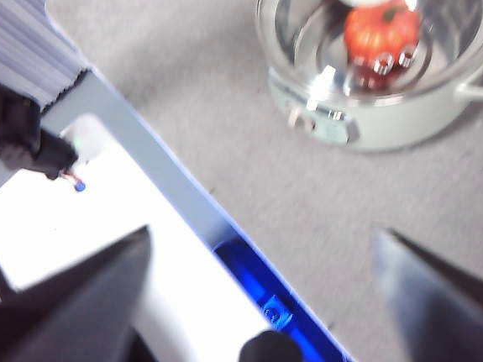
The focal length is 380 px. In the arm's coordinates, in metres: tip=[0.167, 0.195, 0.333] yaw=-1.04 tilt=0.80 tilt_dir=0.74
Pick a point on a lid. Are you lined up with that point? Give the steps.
Lid: pixel (459, 10)
Spot straight below the gripper: (322, 294)
Error right in the image ≈ 0.170 m
Error up in the image ≈ 0.288 m
Image right, in the arm's axes = (cos(yaw), sin(yaw)) = (cos(-1.04), sin(-1.04)) = (0.506, -0.862)
Image up, in the arm's axes = (-sin(yaw), cos(yaw)) = (0.862, 0.506)
Move = error right × image right + error up × image up = 0.170 × (0.506, -0.862) + 0.288 × (0.862, 0.506) = (0.334, -0.001) m
New position = tip + move = (0.167, 0.195) + (0.334, -0.001) = (0.501, 0.194) m
Distance to move = √(0.334² + (-0.001)²) = 0.334 m
Lined up (within 0.02 m)? 0.334 ≥ 0.02, so no
